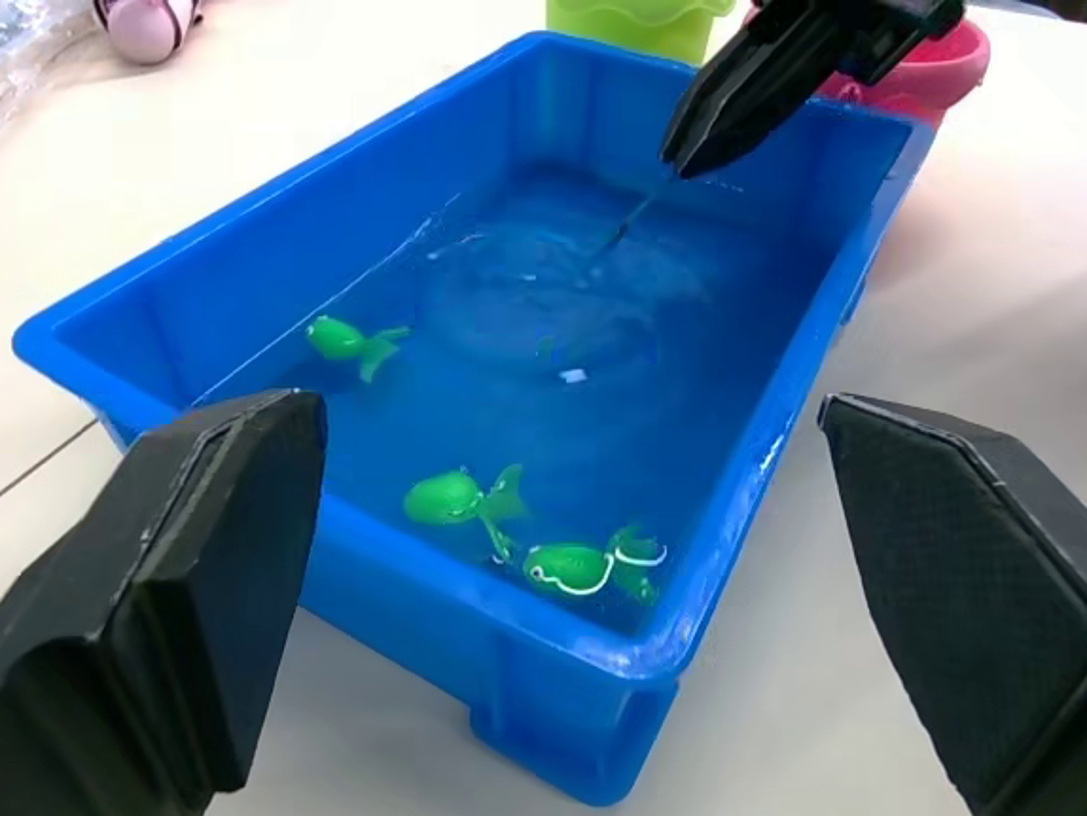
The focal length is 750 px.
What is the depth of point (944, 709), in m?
0.074
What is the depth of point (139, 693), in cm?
5.7
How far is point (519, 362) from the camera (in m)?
0.286
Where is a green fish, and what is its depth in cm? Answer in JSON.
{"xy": [336, 339], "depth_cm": 27.9}
